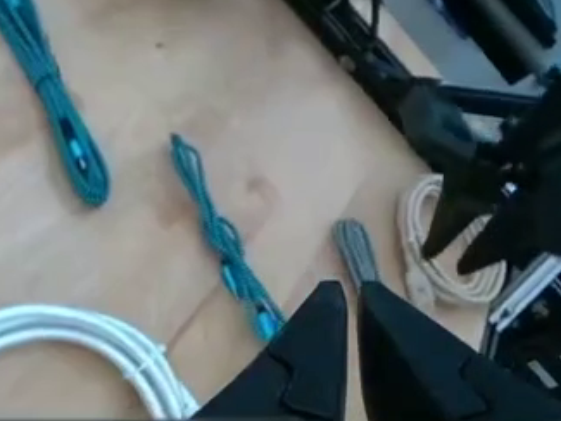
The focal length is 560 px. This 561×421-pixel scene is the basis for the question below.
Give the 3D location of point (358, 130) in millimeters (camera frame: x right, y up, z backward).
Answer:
(77, 79, -550)

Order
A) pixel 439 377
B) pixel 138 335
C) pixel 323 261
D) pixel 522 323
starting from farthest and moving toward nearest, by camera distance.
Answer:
1. pixel 522 323
2. pixel 323 261
3. pixel 138 335
4. pixel 439 377

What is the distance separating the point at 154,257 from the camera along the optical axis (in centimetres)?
34.7

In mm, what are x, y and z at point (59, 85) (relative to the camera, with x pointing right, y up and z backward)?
(-135, 77, -344)

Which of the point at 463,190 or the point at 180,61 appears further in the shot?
the point at 180,61

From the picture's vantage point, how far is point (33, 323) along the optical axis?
277 millimetres

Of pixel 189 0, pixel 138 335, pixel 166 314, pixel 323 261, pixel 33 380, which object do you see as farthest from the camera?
pixel 189 0

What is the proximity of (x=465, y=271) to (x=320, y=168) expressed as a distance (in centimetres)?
15.6

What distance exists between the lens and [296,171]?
46.5 centimetres

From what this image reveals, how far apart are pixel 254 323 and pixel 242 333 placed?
0.010 meters

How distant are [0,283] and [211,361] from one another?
125 mm

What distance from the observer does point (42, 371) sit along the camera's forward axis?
279 mm

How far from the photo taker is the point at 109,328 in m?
0.293

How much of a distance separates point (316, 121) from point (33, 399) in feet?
1.102

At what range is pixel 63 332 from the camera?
0.283 metres

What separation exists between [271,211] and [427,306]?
0.542 ft

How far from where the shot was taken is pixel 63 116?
1.101 ft

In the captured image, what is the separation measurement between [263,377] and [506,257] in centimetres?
32.5

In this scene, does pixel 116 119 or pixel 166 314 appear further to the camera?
pixel 116 119

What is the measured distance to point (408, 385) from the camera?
0.073 meters

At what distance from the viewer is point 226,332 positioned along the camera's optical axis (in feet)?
1.165

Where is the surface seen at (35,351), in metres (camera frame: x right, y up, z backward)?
(-0.122, -0.070, -0.282)

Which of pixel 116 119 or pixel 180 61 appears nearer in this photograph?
pixel 116 119
